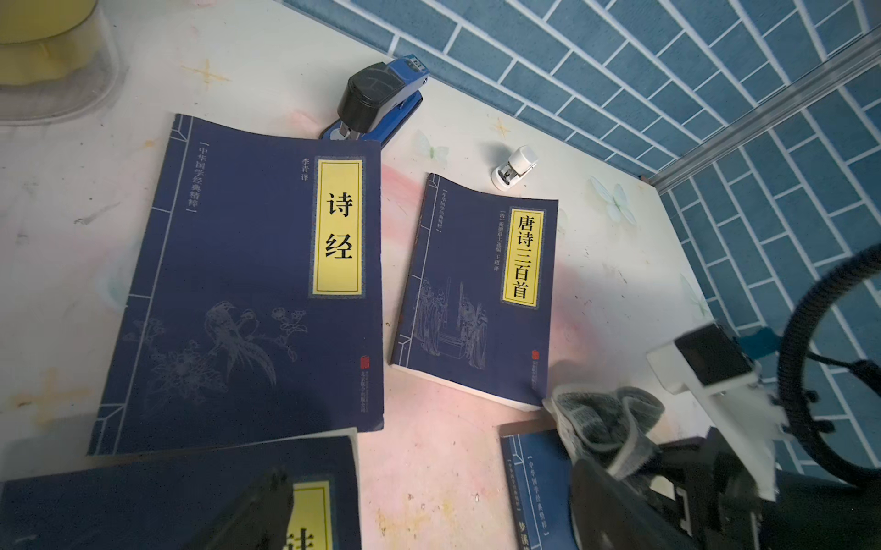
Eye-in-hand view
Of the two objects, the book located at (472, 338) and the yellow label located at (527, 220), the one with the shorter real length is the yellow label.
To reach the horizontal middle of the picture, the cover located at (145, 505) must slide right.
In distance from the camera, the cover located at (145, 505) compared with the blue stapler is closer.
The position of the yellow label located at (527, 220), relative to the book located at (472, 338) in the camera's left/right, up/down and forward/back directions, is 59 mm to the right, 100 mm up and 47 mm forward.
To reach the blue stapler, the yellow label would have to move horizontally in the image, toward the left.
